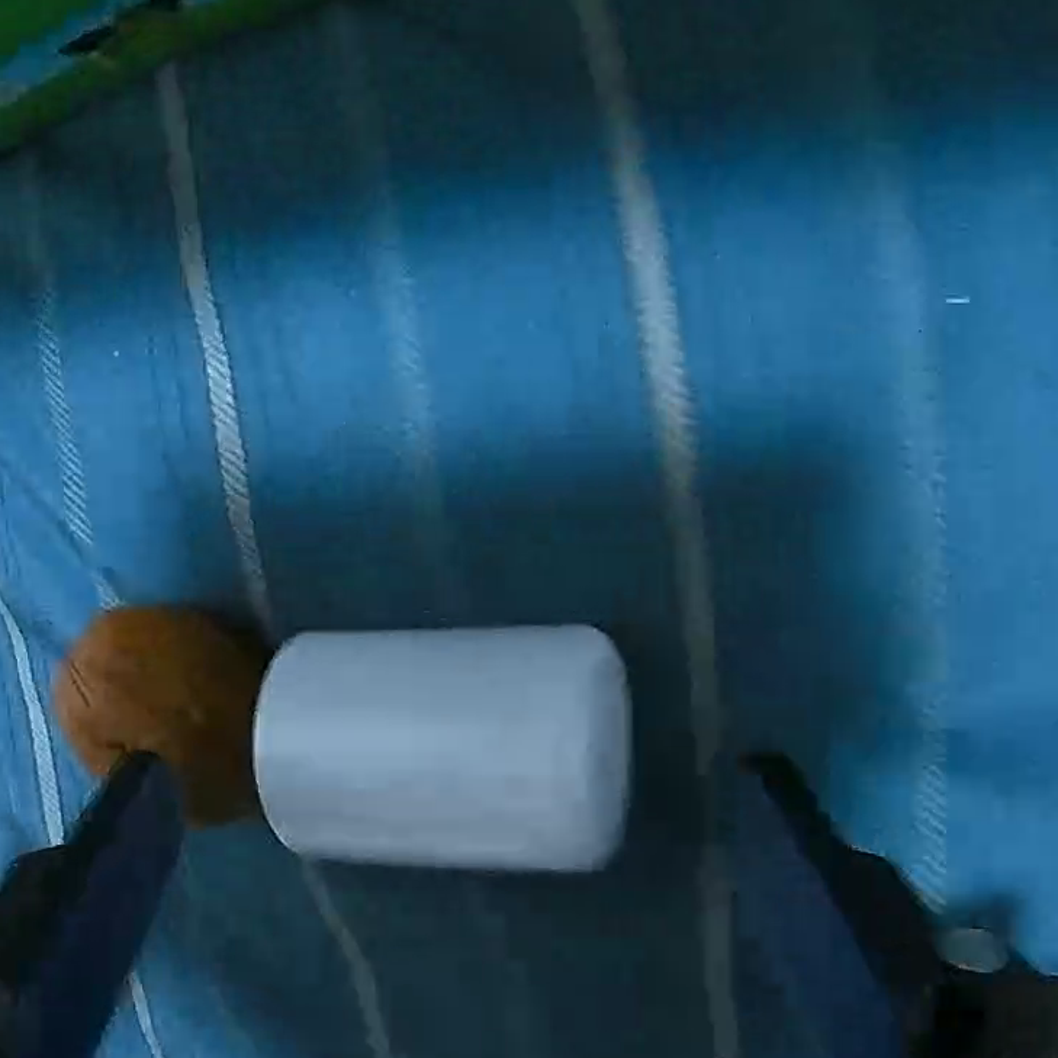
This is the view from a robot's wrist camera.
1. After rotating the image 360 degrees, is the brown nut-like ball on the left or right of the white cylinder near [398, 746]?
A) right
B) left
B) left
2. Cropping steadily from the left border, which object starts losing pixels first: the white cylinder near [398, 746] or the brown nut-like ball?
A) the brown nut-like ball
B) the white cylinder
A) the brown nut-like ball
